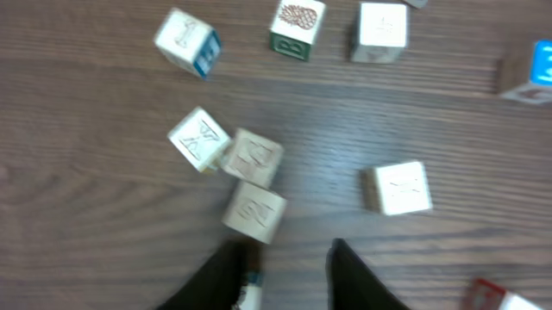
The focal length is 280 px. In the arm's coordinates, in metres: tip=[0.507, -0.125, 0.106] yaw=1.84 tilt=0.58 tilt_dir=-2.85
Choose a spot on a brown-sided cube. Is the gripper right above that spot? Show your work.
Brown-sided cube: pixel (254, 214)
Going straight down, the gripper lands at: (277, 225)
Offset right in the picture ≈ -0.015 m
Offset up in the picture ≈ 0.006 m
Picture right, in the arm's axes = (cos(yaw), sin(yaw)) = (cos(1.84), sin(1.84)) = (-0.266, 0.964)
Picture up, in the arm's axes = (-sin(yaw), cos(yaw)) = (-0.964, -0.266)
Move = offset right × picture right + offset up × picture up = -0.015 × (-0.266, 0.964) + 0.006 × (-0.964, -0.266) = (-0.002, -0.016) m
New position = tip + move = (0.507, -0.125) + (-0.002, -0.016) = (0.505, -0.141) m
Distance to move = √((-0.002)² + (-0.016)²) = 0.016 m
Lined up (within 0.02 m)? 0.016 < 0.02, so yes
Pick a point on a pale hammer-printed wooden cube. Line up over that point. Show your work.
Pale hammer-printed wooden cube: pixel (186, 38)
Going straight down, the gripper lands at: (277, 225)
Offset right in the picture ≈ -0.062 m
Offset up in the picture ≈ 0.123 m
Picture right, in the arm's axes = (cos(yaw), sin(yaw)) = (cos(1.84), sin(1.84)) = (-0.266, 0.964)
Picture up, in the arm's axes = (-sin(yaw), cos(yaw)) = (-0.964, -0.266)
Move = offset right × picture right + offset up × picture up = -0.062 × (-0.266, 0.964) + 0.123 × (-0.964, -0.266) = (-0.102, -0.092) m
New position = tip + move = (0.507, -0.125) + (-0.102, -0.092) = (0.405, -0.217) m
Distance to move = √((-0.102)² + (-0.092)²) = 0.137 m
Lined up before the move (within 0.02 m)? 0.137 ≥ 0.02, so no
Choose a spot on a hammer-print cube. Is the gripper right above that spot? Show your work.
Hammer-print cube: pixel (526, 72)
Going straight down, the gripper lands at: (277, 225)
Offset right in the picture ≈ 0.164 m
Offset up in the picture ≈ 0.100 m
Picture right, in the arm's axes = (cos(yaw), sin(yaw)) = (cos(1.84), sin(1.84)) = (-0.266, 0.964)
Picture up, in the arm's axes = (-sin(yaw), cos(yaw)) = (-0.964, -0.266)
Move = offset right × picture right + offset up × picture up = 0.164 × (-0.266, 0.964) + 0.100 × (-0.964, -0.266) = (-0.140, 0.131) m
New position = tip + move = (0.507, -0.125) + (-0.140, 0.131) = (0.367, 0.006) m
Distance to move = √((-0.140)² + 0.131²) = 0.192 m
Lined up (within 0.02 m)? 0.192 ≥ 0.02, so no
